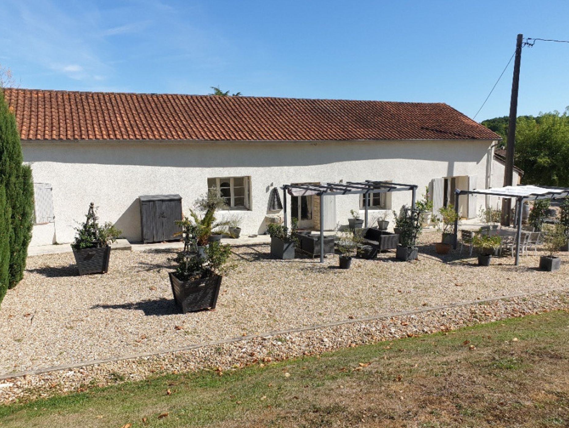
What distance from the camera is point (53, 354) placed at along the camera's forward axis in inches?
231

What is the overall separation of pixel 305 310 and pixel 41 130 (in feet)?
32.2

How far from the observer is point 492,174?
63.1ft

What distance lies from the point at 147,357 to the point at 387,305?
4287 millimetres

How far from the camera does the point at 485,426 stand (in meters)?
3.36

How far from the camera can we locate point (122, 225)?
13.6 metres

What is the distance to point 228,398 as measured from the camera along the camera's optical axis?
14.7 feet

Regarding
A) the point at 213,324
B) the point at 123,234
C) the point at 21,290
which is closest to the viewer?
the point at 213,324

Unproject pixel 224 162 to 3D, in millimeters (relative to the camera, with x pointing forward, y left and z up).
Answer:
(14613, 2002, 1717)

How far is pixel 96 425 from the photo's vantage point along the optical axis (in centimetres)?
402

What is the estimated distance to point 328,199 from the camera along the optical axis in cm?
1582

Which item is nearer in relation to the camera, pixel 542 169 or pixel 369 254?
pixel 369 254

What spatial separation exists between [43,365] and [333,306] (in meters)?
4.61

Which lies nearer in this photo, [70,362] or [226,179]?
[70,362]

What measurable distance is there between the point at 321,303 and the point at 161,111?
1042 centimetres

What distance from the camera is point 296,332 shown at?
6717 millimetres

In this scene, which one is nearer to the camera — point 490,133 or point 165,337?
point 165,337

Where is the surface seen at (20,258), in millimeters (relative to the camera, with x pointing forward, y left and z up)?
(8954, 5391, -907)

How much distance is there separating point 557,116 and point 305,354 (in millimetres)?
25489

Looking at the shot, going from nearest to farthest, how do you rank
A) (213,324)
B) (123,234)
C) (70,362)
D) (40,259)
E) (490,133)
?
(70,362) → (213,324) → (40,259) → (123,234) → (490,133)

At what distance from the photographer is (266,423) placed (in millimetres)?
3734

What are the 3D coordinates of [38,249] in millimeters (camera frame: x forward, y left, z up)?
(12243, 6859, -992)

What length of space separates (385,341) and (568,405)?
10.1 ft
